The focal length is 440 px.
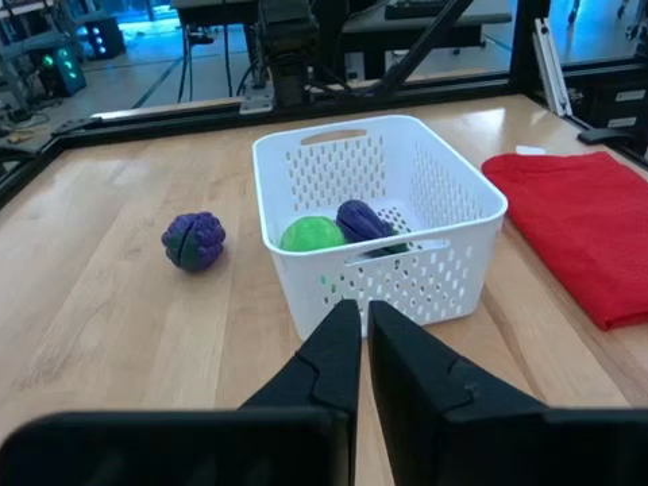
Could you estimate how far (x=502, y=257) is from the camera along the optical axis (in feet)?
1.137

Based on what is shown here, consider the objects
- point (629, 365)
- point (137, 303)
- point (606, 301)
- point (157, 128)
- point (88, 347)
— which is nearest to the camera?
point (629, 365)

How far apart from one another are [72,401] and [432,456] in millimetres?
284

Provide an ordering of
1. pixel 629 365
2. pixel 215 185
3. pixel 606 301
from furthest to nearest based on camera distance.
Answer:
1. pixel 215 185
2. pixel 606 301
3. pixel 629 365

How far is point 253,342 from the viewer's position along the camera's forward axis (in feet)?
0.990

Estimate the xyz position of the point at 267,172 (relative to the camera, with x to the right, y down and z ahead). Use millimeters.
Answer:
(-49, -62, 381)

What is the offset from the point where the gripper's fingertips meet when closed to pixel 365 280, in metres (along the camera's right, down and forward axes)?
(0.013, 0.002, 0.147)

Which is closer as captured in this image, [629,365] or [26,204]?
[629,365]

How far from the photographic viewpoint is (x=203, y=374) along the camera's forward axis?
0.926ft

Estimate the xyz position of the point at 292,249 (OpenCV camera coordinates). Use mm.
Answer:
(-22, 4, 312)

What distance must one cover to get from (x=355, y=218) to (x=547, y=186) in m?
0.184

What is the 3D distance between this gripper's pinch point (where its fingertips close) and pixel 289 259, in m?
0.138

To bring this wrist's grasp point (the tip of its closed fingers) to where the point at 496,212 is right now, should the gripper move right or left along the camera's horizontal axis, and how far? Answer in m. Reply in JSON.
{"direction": "right", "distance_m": 0.094}

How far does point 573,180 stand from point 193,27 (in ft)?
3.160

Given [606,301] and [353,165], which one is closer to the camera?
[606,301]

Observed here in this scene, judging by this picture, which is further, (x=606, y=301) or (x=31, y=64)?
(x=31, y=64)

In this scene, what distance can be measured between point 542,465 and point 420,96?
2.203ft

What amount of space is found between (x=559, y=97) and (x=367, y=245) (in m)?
0.483

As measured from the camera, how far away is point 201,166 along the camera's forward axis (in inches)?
21.98

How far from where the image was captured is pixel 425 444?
0.215 feet

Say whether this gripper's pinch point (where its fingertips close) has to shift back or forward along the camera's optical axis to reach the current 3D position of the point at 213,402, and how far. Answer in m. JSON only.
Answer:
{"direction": "forward", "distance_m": 0.154}

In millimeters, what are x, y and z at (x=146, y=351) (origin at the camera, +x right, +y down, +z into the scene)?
(-124, 76, 305)

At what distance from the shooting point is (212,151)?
0.593 m

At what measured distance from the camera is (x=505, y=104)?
62.9 cm

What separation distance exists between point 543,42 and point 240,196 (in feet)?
1.526

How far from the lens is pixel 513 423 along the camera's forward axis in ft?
0.135

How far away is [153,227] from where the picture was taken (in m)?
0.445
